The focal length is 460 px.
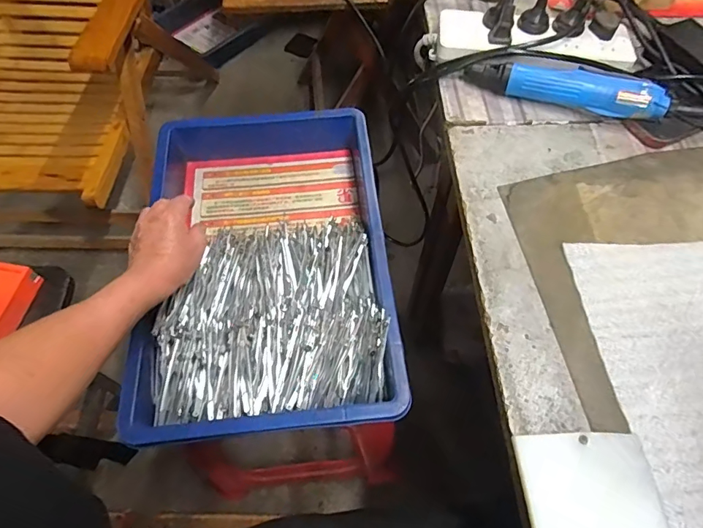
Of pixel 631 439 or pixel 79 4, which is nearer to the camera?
pixel 631 439

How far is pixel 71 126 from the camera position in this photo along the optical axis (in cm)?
97.1

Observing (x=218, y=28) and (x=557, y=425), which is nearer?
(x=557, y=425)

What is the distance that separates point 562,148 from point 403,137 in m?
0.579

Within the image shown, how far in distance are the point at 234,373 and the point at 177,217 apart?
172 mm

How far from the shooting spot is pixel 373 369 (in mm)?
493

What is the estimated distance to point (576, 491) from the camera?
320mm

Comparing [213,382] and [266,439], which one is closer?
[213,382]

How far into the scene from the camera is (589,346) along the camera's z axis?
0.381m

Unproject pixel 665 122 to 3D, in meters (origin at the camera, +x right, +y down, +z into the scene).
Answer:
(0.343, -0.155, 0.498)

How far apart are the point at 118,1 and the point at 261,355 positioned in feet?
2.289

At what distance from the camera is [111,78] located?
1.016m

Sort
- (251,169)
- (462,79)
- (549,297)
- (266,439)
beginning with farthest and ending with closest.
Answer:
1. (266,439)
2. (251,169)
3. (462,79)
4. (549,297)

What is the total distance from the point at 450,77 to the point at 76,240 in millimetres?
1003

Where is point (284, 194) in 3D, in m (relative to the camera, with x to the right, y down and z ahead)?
(-0.097, -0.101, 0.663)

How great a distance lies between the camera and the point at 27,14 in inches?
40.87

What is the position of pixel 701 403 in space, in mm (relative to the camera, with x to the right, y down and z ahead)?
(275, 109, 357)

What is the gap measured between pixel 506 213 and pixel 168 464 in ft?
2.830

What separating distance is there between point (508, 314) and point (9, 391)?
37.0 centimetres

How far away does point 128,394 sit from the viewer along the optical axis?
0.456m

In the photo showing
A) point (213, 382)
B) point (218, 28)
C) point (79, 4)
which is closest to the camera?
point (213, 382)

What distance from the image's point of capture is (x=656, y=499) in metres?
0.321

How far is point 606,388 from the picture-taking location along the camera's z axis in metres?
0.364
